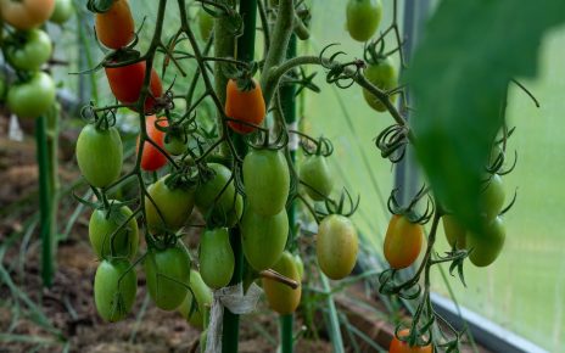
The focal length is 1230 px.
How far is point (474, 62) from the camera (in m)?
0.599
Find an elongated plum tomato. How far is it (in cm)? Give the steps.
Position in the image: (168, 275)
Edge pixels: (167, 309), (169, 247)
Size in pixels = sqrt((169 - 167)^2 + (309 - 247)^2) = 62 px
Physical size: about 5.0 cm
Distance = focal length * physical size / size in pixels = 1230 * 5.0 / 62 = 99.2 cm
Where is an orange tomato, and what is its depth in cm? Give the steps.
Position in the image: (150, 150)
Edge pixels: (151, 171), (155, 116)
Size in pixels = sqrt((155 - 151)^2 + (171 - 116)^2) = 55 px
Physical size: about 4.7 cm
Distance = focal length * physical size / size in pixels = 1230 * 4.7 / 55 = 105.1 cm
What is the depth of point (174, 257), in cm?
98.9
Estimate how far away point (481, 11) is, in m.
0.611
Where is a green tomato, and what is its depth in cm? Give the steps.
Position in the image: (266, 180)
Edge pixels: (263, 150), (269, 214)
Size in pixels = sqrt((269 - 263)^2 + (214 - 150)^2) = 64 px
Physical size: about 5.0 cm
Distance = focal length * physical size / size in pixels = 1230 * 5.0 / 64 = 96.1 cm
